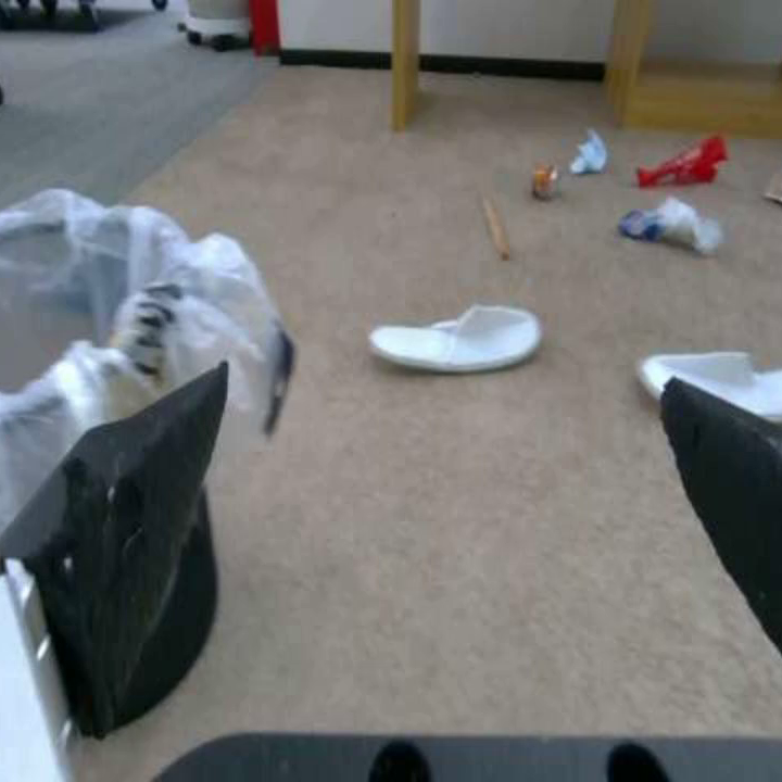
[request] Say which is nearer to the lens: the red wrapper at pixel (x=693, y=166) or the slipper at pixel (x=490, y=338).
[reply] slipper
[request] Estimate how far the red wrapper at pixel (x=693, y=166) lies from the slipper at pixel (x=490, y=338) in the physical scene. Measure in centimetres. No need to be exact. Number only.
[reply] 77
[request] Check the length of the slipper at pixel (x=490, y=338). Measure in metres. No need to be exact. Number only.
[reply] 0.24
